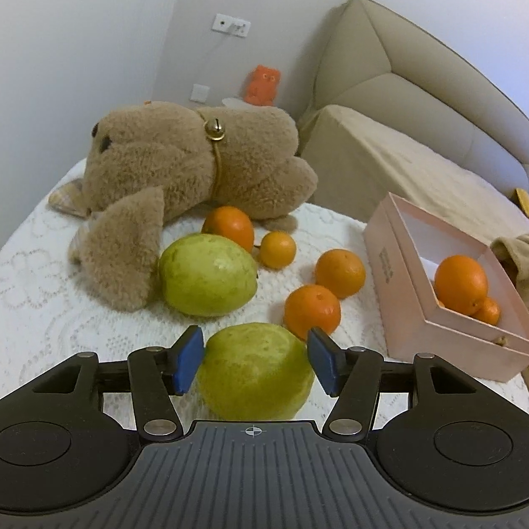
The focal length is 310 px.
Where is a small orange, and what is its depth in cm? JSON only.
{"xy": [310, 306], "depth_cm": 21.9}
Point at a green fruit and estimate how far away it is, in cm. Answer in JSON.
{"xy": [208, 273], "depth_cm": 19.1}
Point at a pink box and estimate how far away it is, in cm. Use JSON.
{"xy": [409, 241], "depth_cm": 27.9}
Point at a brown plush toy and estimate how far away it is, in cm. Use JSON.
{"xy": [159, 160], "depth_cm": 21.7}
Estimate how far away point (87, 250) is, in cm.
19.1
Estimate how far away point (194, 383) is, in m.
0.179
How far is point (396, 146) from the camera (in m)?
0.914
